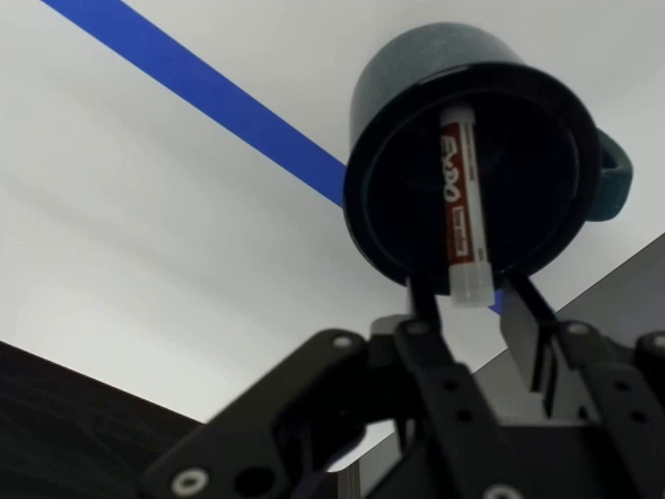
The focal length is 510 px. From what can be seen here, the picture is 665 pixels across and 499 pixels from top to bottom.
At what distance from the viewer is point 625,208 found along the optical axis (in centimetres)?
29.6

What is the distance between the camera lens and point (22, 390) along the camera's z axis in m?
1.644

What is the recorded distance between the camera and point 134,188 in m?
0.303

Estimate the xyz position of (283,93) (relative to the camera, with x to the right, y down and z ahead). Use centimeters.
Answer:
(-2.5, -8.1, 26.9)

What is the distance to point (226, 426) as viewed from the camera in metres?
0.094

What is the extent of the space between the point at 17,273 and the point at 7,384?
156.0 cm

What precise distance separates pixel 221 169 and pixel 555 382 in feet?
0.730

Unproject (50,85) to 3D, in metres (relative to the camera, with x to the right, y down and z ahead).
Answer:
(-0.142, -0.083, 0.271)

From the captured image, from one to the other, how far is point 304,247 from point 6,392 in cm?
170.8

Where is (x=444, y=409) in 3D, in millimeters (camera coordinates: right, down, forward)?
(20, 28, 89)

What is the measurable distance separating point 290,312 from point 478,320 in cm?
13.1

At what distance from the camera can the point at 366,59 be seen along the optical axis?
0.840 feet

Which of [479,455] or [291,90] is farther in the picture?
[291,90]

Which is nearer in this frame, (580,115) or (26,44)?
(580,115)

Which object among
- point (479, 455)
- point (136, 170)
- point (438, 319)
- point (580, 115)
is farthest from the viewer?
point (136, 170)

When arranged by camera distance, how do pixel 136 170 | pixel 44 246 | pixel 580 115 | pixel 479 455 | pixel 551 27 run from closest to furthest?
pixel 479 455
pixel 580 115
pixel 551 27
pixel 136 170
pixel 44 246

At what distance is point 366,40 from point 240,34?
0.061 metres

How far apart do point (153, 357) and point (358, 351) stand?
303 mm

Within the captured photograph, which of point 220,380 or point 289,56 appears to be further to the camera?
point 220,380

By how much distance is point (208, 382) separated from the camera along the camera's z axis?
1.305ft

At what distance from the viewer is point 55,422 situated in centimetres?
172.6

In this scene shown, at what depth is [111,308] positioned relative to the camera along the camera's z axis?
0.355 m

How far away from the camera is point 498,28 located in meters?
0.244
